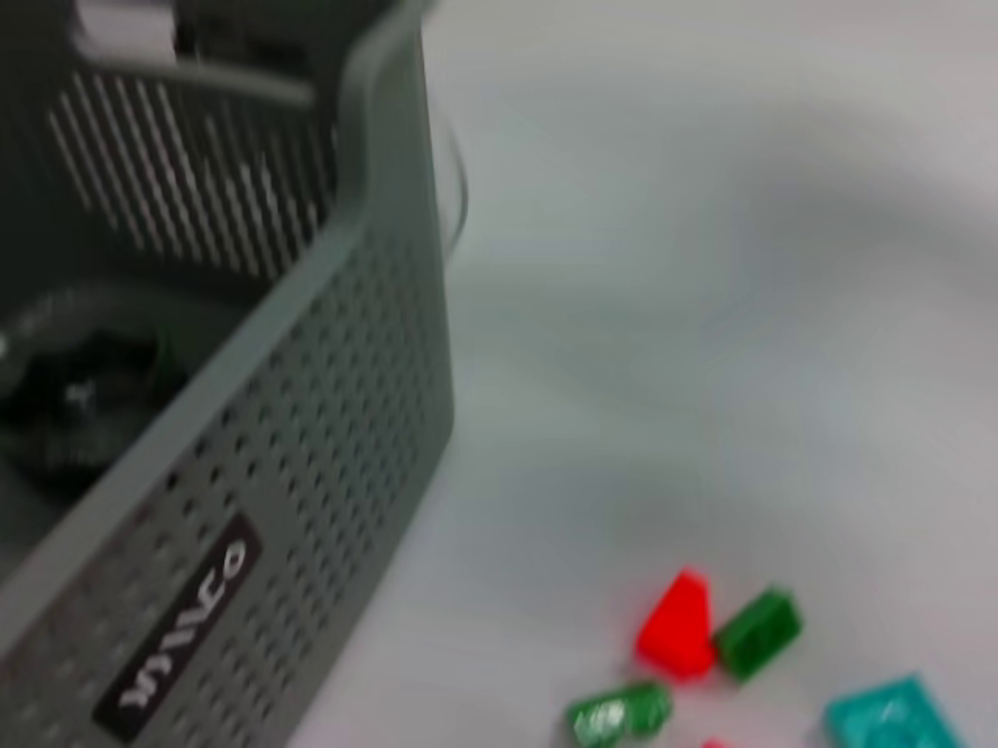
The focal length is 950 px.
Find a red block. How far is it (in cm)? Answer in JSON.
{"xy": [674, 639], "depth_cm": 31.2}
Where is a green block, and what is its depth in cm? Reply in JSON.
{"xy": [757, 635], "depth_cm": 31.6}
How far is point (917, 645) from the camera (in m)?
0.319
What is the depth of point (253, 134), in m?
0.368
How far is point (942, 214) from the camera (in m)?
0.474
